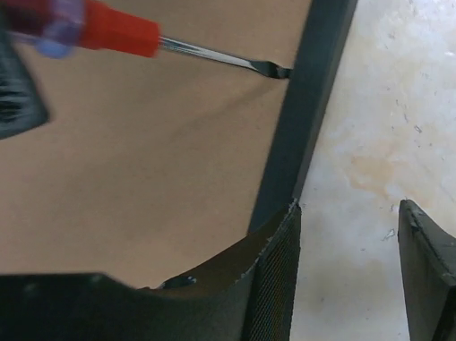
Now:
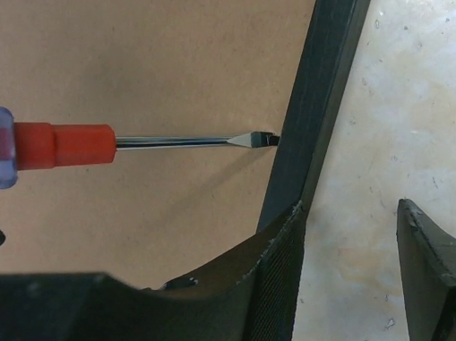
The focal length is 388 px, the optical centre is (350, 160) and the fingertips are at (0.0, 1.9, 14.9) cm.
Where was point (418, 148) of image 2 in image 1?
[450, 68]
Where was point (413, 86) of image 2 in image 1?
out of view
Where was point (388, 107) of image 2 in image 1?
[428, 27]
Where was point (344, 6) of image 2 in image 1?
out of view
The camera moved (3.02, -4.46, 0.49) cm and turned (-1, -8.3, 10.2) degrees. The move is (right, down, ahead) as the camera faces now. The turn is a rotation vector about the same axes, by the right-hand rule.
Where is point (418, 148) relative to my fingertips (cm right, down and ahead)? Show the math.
Match in image 1: (450, 68)
Lens distortion: small
Corrected for the turn = (450, 68) rotated by (1, 8.3, -10.2) degrees = (493, 34)
Disparity in y = 34 - 148 = -114 px
Pixels from centre = 34 - 160 = -126 px
Depth = (focal length · move down - pixels from centre · move ahead) / disparity = (388 · (-4.46) - (-126) · 0.49) / (-114) = (-1730.48 - (-61.74)) / (-114) = -1668.74 / (-114) = 14.6 cm
Right of the camera = (x - centre x) · depth / focal length = (418 - 350) · 14.6 / 388 = 2.6 cm
Down from the camera = (y - centre y) · depth / focal length = (148 - 160) · 14.6 / 388 = -0.5 cm
Offset = (right, down, depth) - fingertips = (2.6, -0.5, 14.6) - (0.0, 1.9, 14.9) = (2.6, -2.4, -0.3) cm
Would closing now pinch that exact spot? no
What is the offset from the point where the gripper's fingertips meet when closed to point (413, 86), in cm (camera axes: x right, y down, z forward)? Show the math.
Match in image 1: out of view, so can't triangulate
Estimated depth ≈ 14.5 cm
Right of the camera = (x - centre x) · depth / focal length = (413 - 350) · 14.5 / 388 = 2.4 cm
Down from the camera = (y - centre y) · depth / focal length = (86 - 160) · 14.5 / 388 = -2.8 cm
Offset = (right, down, depth) - fingertips = (2.4, -2.8, 14.5) - (0.0, 1.9, 14.9) = (2.4, -4.7, -0.4) cm
Would closing now pinch that exact spot? no
